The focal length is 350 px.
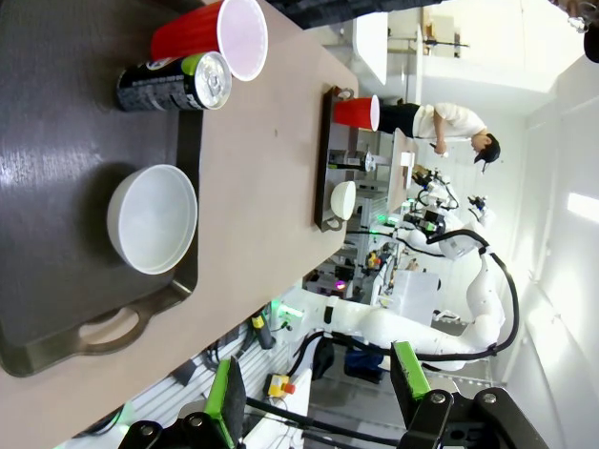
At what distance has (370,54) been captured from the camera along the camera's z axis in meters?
1.308

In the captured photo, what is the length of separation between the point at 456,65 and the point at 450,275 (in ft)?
8.703

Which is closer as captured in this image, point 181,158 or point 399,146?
point 181,158

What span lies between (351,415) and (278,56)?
3313 mm

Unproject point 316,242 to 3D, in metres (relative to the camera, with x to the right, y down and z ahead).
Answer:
(0.047, 0.051, 0.978)

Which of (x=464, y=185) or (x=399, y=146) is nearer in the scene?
(x=399, y=146)

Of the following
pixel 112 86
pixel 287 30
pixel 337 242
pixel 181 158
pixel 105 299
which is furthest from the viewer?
pixel 337 242

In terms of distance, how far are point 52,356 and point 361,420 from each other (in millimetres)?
3329

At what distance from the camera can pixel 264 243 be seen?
684 mm

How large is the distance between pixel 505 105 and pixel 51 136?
4744 mm

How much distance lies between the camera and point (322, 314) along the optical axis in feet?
3.565

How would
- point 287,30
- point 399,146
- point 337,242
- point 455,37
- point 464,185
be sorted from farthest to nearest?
point 464,185
point 455,37
point 399,146
point 337,242
point 287,30

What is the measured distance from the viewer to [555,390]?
2236 mm

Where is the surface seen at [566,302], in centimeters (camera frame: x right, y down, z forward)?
(250.6, 72.4, 250.3)

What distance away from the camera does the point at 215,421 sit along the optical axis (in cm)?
9.5

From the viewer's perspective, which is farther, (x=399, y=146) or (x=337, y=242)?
(x=399, y=146)

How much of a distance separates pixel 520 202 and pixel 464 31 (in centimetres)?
243.7

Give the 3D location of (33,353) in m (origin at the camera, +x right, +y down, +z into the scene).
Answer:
(-0.253, 0.121, 0.243)

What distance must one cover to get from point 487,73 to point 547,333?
2857 mm

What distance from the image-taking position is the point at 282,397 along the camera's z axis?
115.7cm

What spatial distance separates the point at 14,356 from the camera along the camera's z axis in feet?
0.732

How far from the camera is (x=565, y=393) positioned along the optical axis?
6.770 feet

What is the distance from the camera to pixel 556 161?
3029 millimetres
